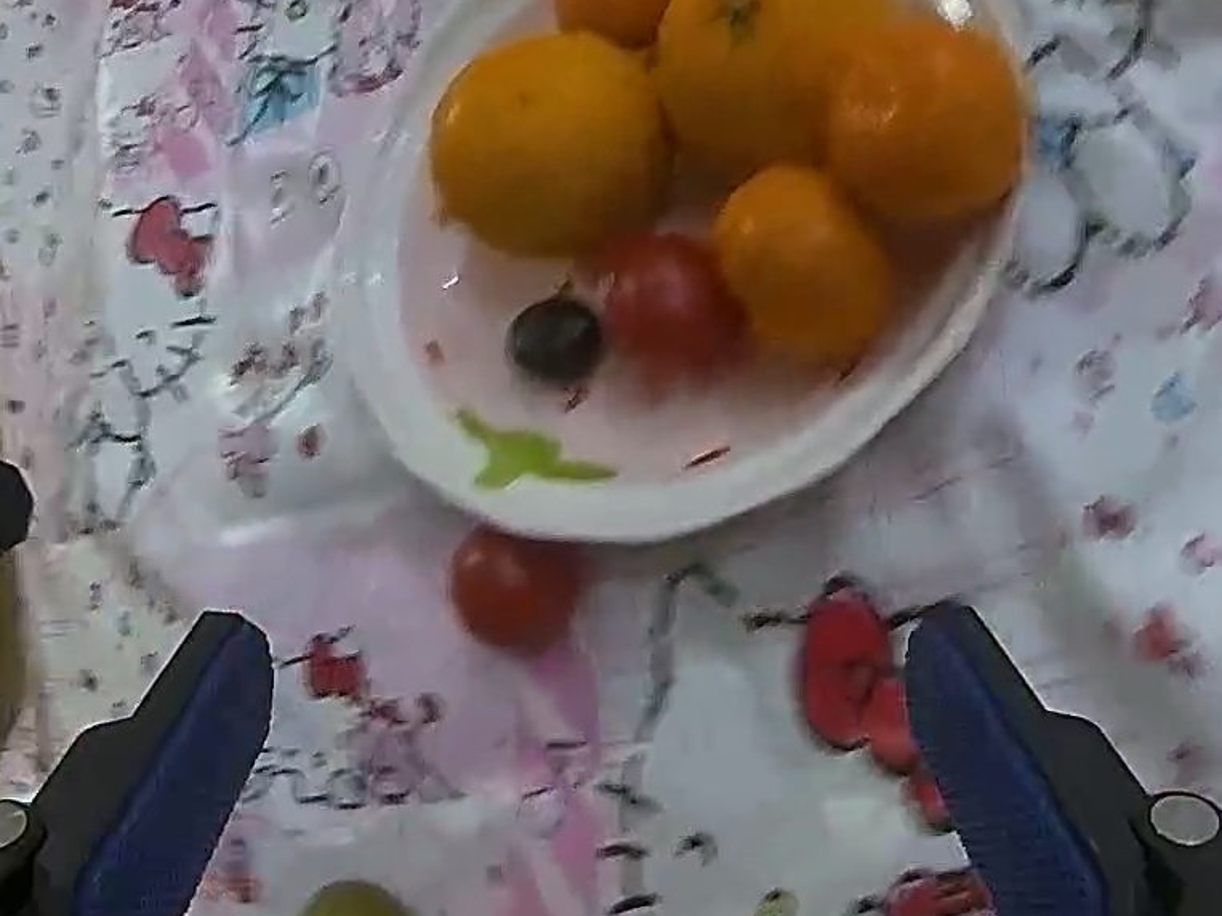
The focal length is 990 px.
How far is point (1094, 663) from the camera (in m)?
0.17
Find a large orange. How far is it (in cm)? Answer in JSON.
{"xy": [926, 133], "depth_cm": 17.9}
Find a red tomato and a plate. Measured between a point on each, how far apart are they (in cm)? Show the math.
Red tomato: at (516, 588), depth ~ 23.5 cm
Plate: at (606, 458), depth ~ 24.2 cm
Gap in the image plane ~ 3.8 cm
Depth gap = 24.2 - 23.5 = 0.7 cm
Distance = sqrt(gap in the image plane**2 + depth gap**2) = sqrt(3.8**2 + 0.7**2) = 3.9 cm
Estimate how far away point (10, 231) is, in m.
0.45
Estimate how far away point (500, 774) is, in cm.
24.0
